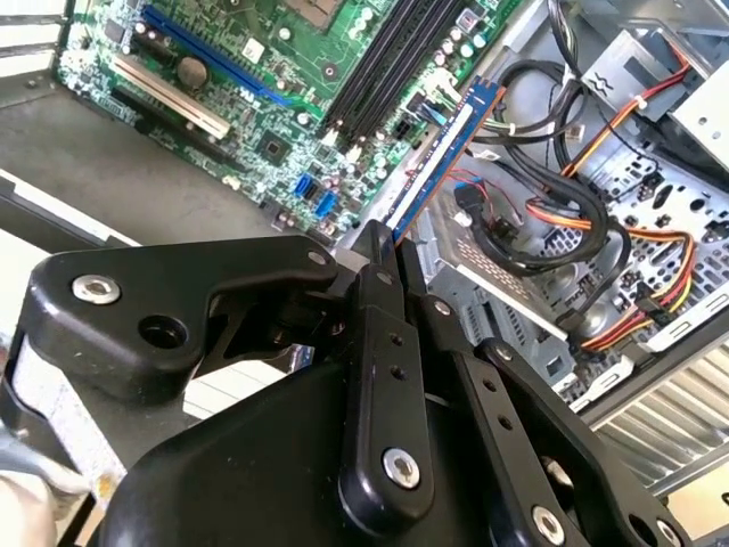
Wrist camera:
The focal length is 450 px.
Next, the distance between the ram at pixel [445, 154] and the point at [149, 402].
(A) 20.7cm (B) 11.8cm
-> B
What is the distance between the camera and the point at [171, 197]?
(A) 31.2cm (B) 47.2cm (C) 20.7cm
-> A
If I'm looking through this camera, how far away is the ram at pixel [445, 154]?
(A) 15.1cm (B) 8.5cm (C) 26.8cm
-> A
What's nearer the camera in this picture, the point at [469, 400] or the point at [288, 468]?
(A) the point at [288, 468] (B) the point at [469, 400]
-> A
